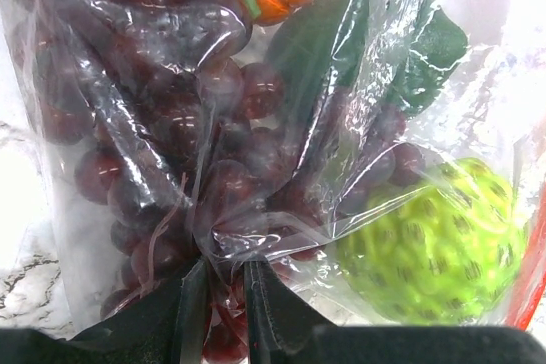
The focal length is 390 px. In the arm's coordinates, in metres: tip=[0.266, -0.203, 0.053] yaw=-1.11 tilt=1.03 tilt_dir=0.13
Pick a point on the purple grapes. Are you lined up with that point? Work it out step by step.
Purple grapes: pixel (172, 136)
Where the gripper would land, going straight down: (186, 255)
Error right in the image ≈ -0.031 m
Error up in the image ≈ 0.037 m
Image right, in the arm's axes = (cos(yaw), sin(yaw)) = (cos(-1.11), sin(-1.11)) = (0.445, -0.896)
Image up, in the arm's axes = (-sin(yaw), cos(yaw)) = (0.896, 0.445)
Move = error right · image right + error up · image up = -0.031 · (0.445, -0.896) + 0.037 · (0.896, 0.445) = (0.019, 0.044) m
New position = tip + move = (0.266, -0.203) + (0.019, 0.044) = (0.285, -0.159) m
Length of the move = √(0.019² + 0.044²) = 0.048 m
Lined up (within 0.02 m)? 0.048 ≥ 0.02, so no
